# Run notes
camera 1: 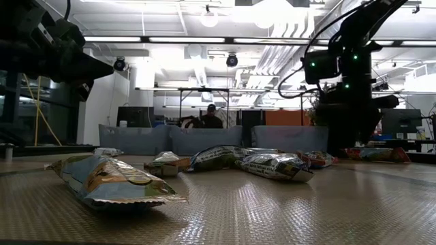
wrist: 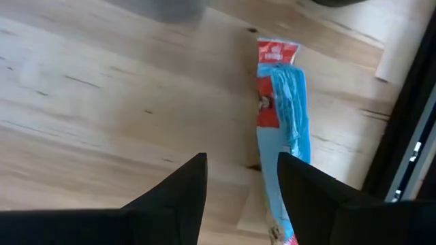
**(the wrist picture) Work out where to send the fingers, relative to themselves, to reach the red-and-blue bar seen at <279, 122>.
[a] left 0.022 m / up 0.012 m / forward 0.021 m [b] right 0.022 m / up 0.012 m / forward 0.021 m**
b

